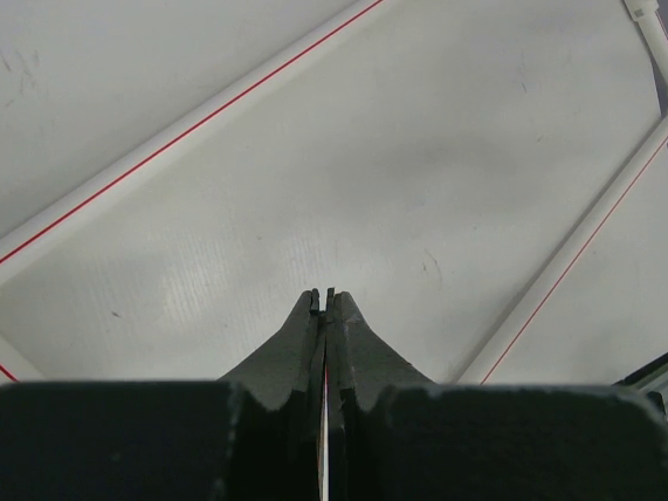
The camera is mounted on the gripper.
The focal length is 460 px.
1. Find out if the surface at (103, 46) is farther than 80 centimeters from the camera
Return a boolean.
False
2. Find out if the surface at (373, 296) is farther than 20 centimeters from the camera
Return a boolean.
True
3. Find out if the surface at (448, 77) is farther than 28 centimeters from the camera
Return a boolean.
True
4. Find out if the surface at (20, 187) is farther than 20 centimeters from the camera
Return a boolean.
True
5. Find out if the surface at (246, 16) is farther than 30 centimeters from the camera
Return a boolean.
True
6. Find out if the surface at (659, 68) is farther than 40 centimeters from the camera
Return a boolean.
True
